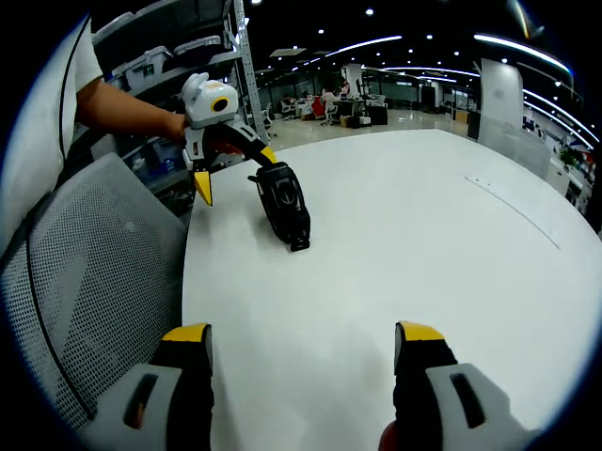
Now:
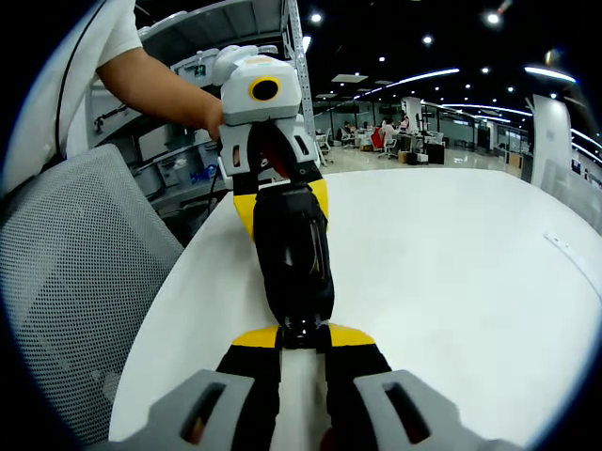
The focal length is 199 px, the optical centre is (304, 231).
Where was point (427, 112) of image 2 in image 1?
[368, 76]
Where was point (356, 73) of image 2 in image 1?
[295, 47]
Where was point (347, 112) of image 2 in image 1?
[286, 84]
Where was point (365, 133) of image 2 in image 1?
[305, 103]
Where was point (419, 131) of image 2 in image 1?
[361, 95]
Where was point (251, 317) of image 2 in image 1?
[263, 247]
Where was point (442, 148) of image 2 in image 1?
[385, 110]
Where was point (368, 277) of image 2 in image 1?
[326, 212]
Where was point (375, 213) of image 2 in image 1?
[324, 175]
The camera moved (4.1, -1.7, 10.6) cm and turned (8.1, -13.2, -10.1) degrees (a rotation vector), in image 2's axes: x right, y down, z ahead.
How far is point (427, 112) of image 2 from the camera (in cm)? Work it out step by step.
In image 1: (368, 76)
Lens distortion: too large to triangulate
Estimated depth ≈ 420.5 cm
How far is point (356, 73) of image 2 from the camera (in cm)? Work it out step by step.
In image 1: (295, 47)
Lens distortion: too large to triangulate
Estimated depth ≈ 384.3 cm
